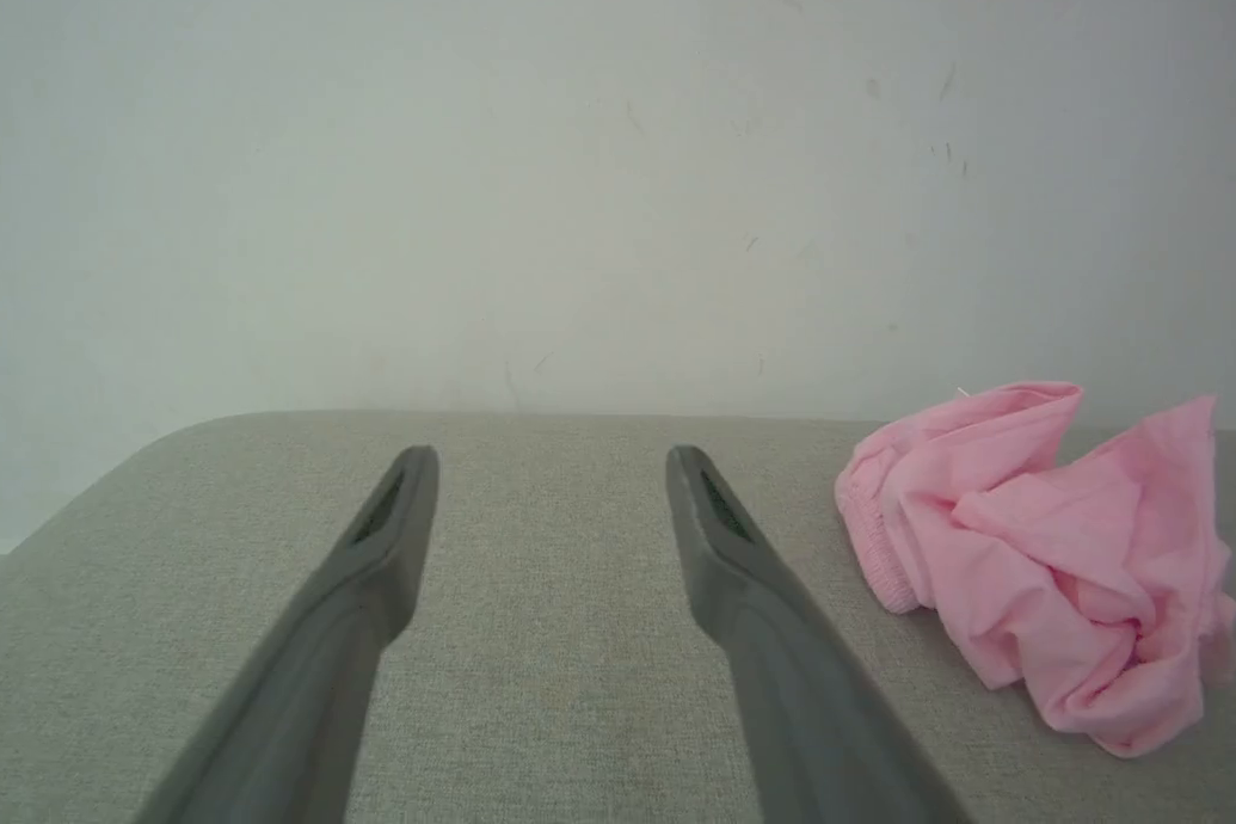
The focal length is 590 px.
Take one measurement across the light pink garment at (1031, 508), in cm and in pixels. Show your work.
Physical size: about 15.2 cm
Opposite edges: (1017, 385), (1056, 729)
Size in the image = sqrt((1056 - 1017)^2 + (729 - 385)^2) = 346 px
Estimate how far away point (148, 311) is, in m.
0.62
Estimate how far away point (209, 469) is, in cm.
42.1
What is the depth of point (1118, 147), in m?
0.49
